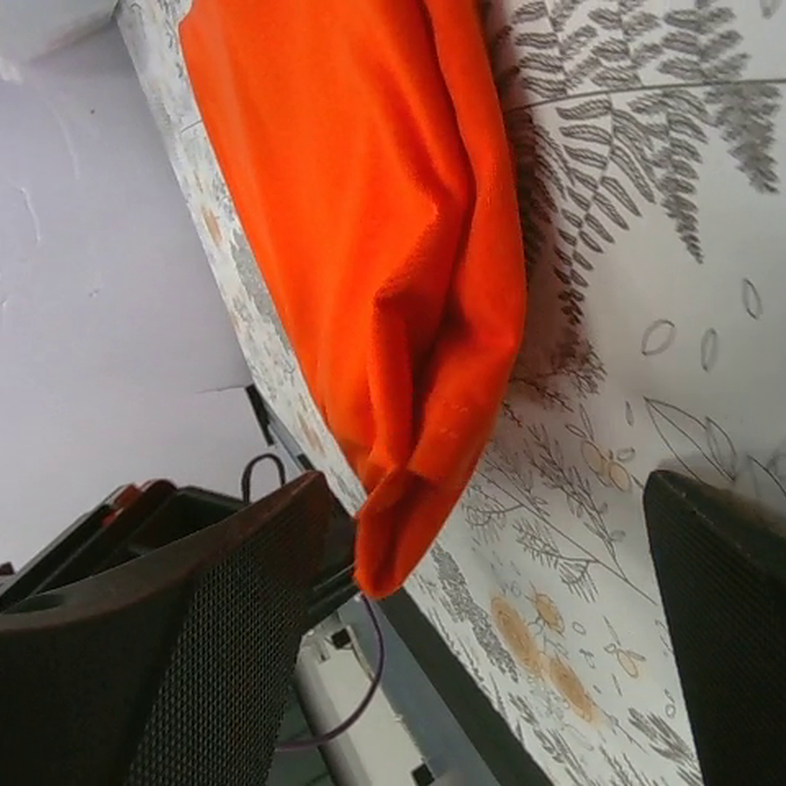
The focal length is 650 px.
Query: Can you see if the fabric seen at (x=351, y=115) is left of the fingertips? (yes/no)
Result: Yes
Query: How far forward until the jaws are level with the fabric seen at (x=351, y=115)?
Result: About 7 cm
